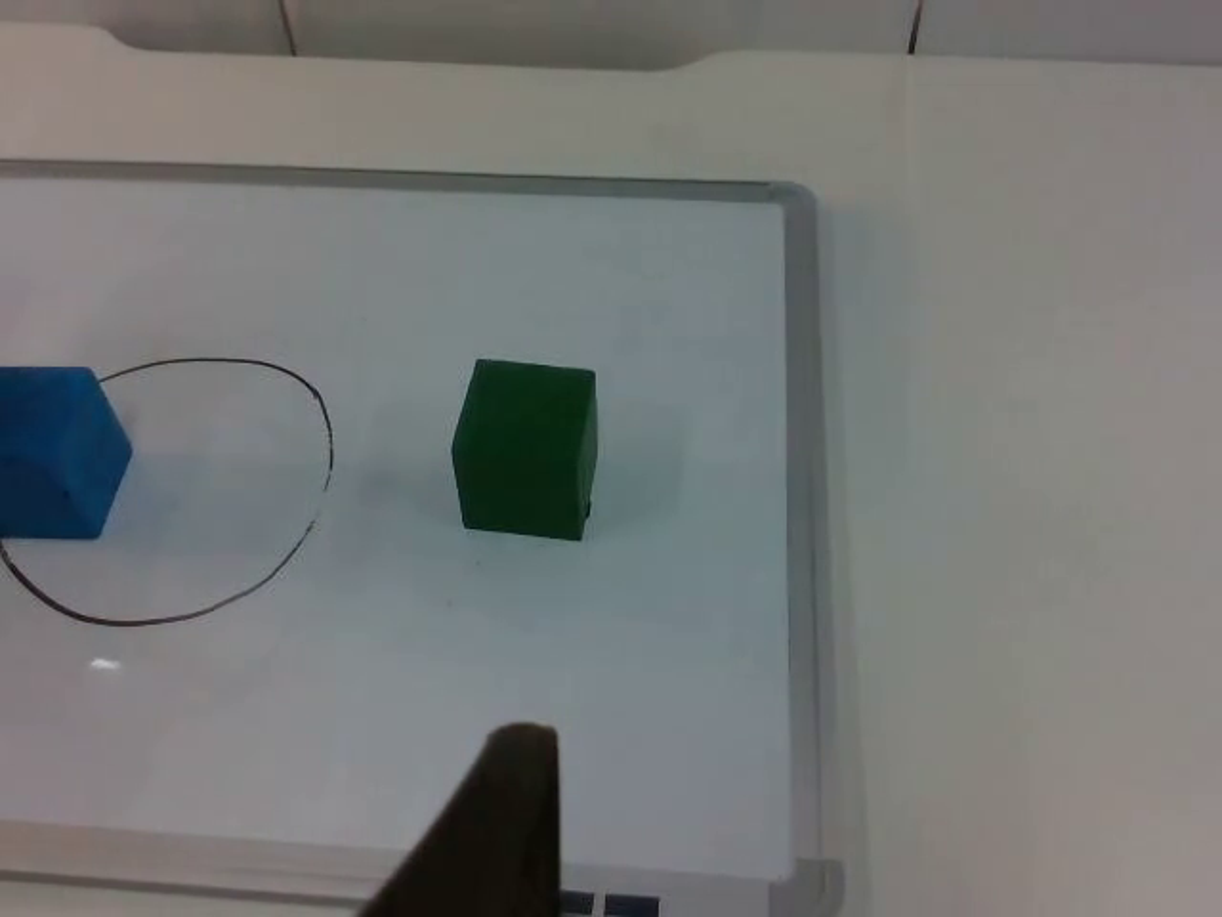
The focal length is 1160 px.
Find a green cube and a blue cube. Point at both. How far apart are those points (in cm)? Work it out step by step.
Green cube: pixel (524, 447), depth ≈ 43.7 cm
Blue cube: pixel (58, 447), depth ≈ 44.2 cm
Offset in the image plane ≈ 17.5 cm
Depth offset = 44.2 - 43.7 = 0.5 cm
Total distance = √(offset in the image plane² + depth offset²) = √(17.5² + 0.5²) = 17.5 cm
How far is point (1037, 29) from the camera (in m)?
0.701
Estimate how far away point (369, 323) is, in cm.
56.1
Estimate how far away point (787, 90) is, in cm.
68.3
